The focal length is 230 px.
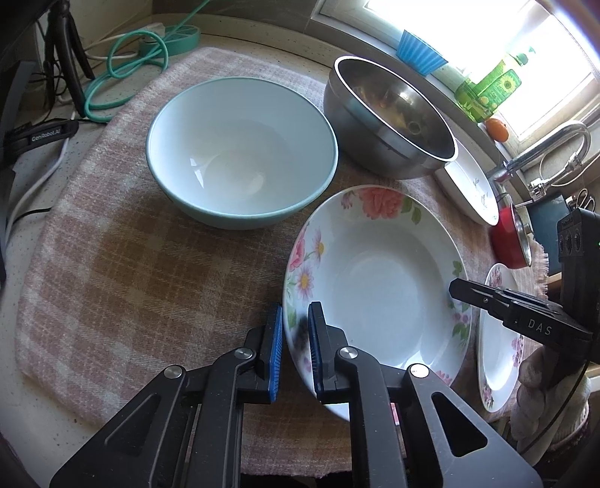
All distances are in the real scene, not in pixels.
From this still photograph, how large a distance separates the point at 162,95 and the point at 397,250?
0.888ft

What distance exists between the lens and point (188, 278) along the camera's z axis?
13.5cm

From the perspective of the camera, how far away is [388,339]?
0.16 metres

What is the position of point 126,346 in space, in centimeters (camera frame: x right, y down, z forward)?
(-10.7, 6.1, 10.8)

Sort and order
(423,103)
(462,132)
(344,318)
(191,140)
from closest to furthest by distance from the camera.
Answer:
(191,140) → (344,318) → (423,103) → (462,132)

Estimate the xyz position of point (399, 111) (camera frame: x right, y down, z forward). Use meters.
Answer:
(0.116, -0.153, 0.205)

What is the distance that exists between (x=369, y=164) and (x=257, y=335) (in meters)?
0.17

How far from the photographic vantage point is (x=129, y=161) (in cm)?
14.1

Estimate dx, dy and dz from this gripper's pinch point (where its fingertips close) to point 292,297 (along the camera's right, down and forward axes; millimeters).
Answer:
(-1, -9, -8)

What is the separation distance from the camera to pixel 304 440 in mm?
122

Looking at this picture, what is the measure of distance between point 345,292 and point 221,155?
0.13 meters

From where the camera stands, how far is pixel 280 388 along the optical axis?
0.13 meters

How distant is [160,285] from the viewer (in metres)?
0.13

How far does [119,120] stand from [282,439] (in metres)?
0.29

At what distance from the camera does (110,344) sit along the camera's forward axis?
10.3 cm

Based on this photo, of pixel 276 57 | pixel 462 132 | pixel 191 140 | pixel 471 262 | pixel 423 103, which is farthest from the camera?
pixel 462 132

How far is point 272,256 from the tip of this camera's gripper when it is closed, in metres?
0.04

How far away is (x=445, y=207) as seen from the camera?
0.798 ft

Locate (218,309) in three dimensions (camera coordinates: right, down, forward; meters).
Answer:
(-0.048, 0.038, 0.136)

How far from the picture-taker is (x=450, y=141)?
0.18 metres

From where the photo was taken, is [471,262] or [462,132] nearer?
[471,262]

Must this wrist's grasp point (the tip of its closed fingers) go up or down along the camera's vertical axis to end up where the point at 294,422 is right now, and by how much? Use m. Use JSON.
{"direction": "down", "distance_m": 0.083}

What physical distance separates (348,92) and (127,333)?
0.22 meters

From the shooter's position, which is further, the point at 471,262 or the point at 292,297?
the point at 471,262

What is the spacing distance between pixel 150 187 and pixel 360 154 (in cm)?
17.0

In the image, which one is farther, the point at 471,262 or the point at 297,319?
the point at 471,262

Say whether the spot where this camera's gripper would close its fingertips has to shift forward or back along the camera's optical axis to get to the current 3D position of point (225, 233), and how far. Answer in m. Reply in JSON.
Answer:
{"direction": "forward", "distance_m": 0.021}
